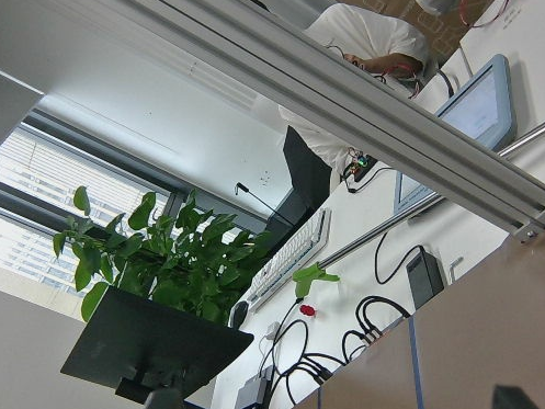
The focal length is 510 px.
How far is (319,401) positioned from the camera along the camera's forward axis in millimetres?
831

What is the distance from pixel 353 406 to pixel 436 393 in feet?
0.583

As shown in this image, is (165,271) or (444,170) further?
(165,271)

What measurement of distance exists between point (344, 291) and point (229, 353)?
0.942ft

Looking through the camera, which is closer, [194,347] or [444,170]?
[444,170]

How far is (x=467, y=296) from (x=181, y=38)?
1.448 feet

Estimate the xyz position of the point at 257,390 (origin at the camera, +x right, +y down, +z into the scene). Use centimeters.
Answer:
(-3.7, 44.7, 121.6)

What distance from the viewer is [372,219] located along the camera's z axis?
1.127 m

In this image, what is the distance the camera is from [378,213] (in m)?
1.107

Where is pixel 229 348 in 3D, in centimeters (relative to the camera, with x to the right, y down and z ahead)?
(-9.2, 31.1, 110.4)

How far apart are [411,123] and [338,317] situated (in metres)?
0.670

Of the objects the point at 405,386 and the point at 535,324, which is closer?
the point at 535,324

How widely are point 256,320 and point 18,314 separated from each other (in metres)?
1.567

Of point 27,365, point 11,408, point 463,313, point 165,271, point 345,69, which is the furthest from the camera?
point 165,271

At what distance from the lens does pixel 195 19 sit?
17.51 inches

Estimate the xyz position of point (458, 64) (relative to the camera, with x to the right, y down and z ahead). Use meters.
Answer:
(0.403, -0.304, 1.092)

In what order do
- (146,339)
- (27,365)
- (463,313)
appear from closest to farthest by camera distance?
1. (463,313)
2. (146,339)
3. (27,365)

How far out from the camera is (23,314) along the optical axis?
8.376 feet

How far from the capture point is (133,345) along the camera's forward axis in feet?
3.693

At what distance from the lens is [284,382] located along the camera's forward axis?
1.139 meters

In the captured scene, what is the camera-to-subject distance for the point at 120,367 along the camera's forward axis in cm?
120.3

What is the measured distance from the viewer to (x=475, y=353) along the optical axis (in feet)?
1.847

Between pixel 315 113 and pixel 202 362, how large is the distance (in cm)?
82.4
